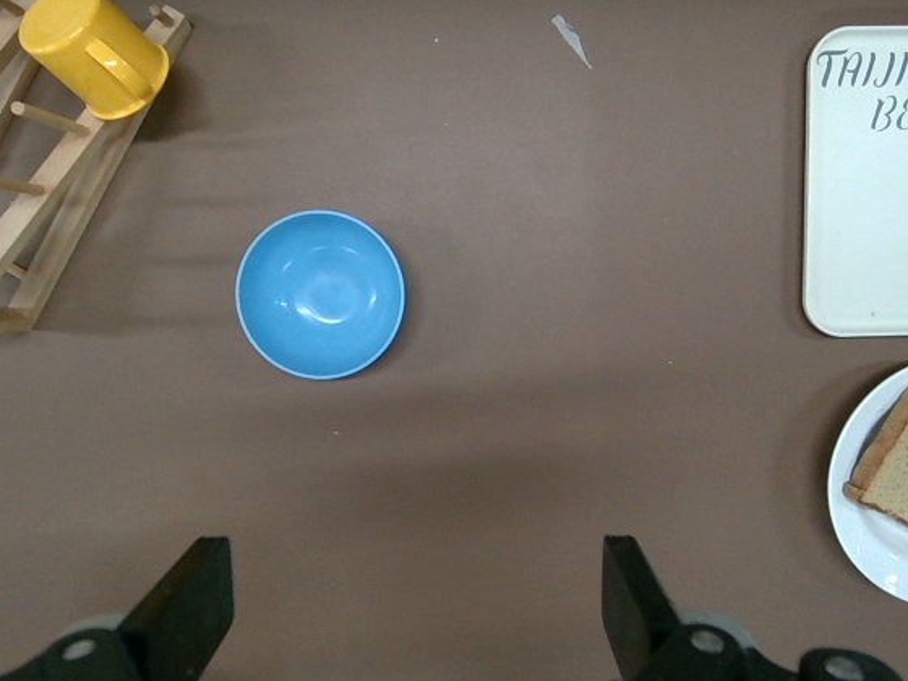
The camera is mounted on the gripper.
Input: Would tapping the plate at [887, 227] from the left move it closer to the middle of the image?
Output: No.
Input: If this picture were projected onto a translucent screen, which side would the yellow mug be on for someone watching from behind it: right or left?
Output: Right.
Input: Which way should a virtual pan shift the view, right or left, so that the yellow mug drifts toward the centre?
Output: Left.
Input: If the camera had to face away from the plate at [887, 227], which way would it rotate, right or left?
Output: Left.
